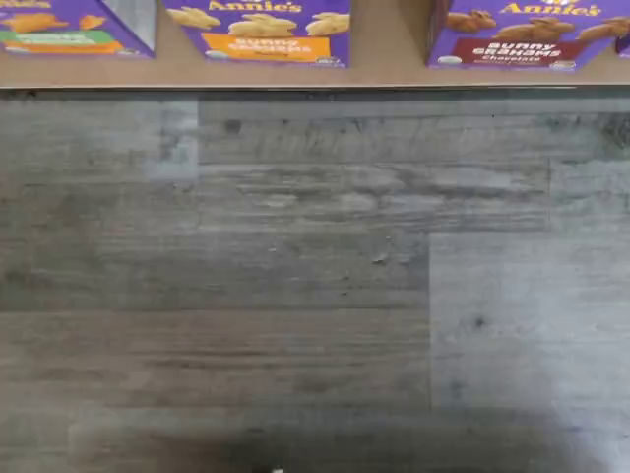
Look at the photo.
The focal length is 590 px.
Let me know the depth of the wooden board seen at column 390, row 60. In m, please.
Its depth is about 0.564 m.

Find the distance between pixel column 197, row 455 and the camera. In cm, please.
Depth: 63.5 cm.

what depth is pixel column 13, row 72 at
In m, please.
Roughly 0.575 m.

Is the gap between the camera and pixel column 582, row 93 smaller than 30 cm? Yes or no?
no

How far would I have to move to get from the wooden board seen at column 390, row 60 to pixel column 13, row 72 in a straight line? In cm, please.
Looks like 36.2 cm.

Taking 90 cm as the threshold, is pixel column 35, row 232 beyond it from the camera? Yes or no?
no

